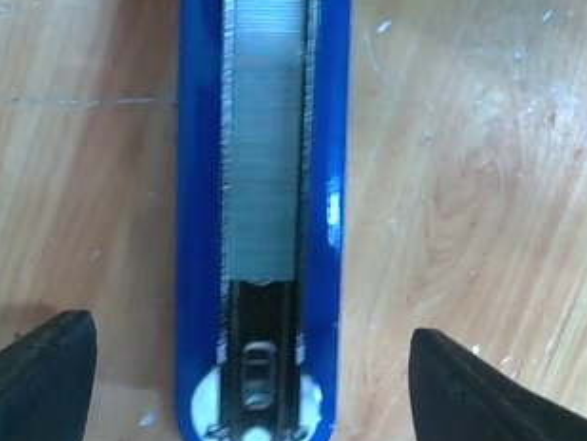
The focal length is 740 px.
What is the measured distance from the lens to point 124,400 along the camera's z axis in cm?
16.5

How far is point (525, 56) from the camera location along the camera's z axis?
204mm

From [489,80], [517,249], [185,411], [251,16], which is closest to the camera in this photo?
[251,16]

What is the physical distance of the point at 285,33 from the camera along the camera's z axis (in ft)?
0.403

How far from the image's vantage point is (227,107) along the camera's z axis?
0.125 m

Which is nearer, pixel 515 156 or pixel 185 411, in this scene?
pixel 185 411

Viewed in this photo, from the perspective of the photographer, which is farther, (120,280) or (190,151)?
(120,280)

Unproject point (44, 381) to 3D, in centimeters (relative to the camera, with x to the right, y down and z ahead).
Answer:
(-3.9, 2.5, 11.2)

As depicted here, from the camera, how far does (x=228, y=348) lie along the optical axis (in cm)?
13.5

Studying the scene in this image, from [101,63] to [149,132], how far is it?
0.056 ft

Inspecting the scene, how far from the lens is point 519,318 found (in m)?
0.229

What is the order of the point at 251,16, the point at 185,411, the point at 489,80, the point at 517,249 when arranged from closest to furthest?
the point at 251,16
the point at 185,411
the point at 489,80
the point at 517,249

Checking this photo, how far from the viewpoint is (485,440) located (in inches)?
3.88

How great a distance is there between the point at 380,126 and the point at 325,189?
0.057m

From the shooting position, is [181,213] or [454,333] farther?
[454,333]

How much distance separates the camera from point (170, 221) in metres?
0.160

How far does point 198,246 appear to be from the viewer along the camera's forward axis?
13.5 centimetres

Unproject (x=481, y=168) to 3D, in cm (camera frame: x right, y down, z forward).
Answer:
(5.1, -1.4, 20.5)

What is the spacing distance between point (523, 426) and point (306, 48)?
0.222 feet

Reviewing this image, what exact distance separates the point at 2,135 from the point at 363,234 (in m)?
0.091

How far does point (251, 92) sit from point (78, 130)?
0.041m

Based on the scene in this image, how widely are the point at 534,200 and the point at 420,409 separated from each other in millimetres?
103

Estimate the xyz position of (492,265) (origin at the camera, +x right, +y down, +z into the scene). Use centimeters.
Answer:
(5.7, 1.3, 21.8)
